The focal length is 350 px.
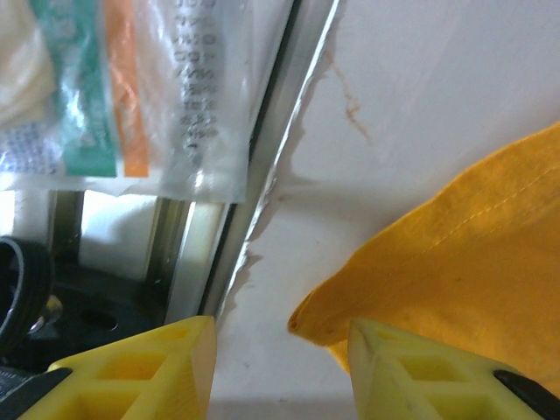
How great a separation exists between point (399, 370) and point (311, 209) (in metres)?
0.05

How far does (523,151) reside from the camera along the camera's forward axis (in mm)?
87

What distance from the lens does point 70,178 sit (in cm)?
9.2

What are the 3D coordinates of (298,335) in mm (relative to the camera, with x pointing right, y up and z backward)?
(7, -41, -113)

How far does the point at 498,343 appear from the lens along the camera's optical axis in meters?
0.10

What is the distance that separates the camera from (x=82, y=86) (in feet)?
0.27

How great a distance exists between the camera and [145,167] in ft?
0.30

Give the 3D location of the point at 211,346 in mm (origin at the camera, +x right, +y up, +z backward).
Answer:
(-17, -35, -88)

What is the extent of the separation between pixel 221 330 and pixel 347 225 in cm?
5.6

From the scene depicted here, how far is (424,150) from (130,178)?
0.259 feet

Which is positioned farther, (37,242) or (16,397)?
(37,242)

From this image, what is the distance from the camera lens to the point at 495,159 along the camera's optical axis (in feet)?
0.29

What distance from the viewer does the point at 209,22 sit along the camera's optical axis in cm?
7.7

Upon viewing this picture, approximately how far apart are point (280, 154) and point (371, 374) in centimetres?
5.7

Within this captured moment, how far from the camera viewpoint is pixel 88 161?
90 mm

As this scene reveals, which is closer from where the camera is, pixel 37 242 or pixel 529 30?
pixel 529 30

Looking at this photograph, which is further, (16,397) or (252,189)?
(252,189)

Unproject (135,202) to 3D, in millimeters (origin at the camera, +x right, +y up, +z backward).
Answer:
(-41, 2, -98)

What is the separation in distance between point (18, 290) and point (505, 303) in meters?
0.13

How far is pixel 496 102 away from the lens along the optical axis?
85 millimetres

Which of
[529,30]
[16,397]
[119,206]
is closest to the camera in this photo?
[16,397]

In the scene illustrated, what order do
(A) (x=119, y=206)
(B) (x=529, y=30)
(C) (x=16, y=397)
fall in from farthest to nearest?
(A) (x=119, y=206), (B) (x=529, y=30), (C) (x=16, y=397)
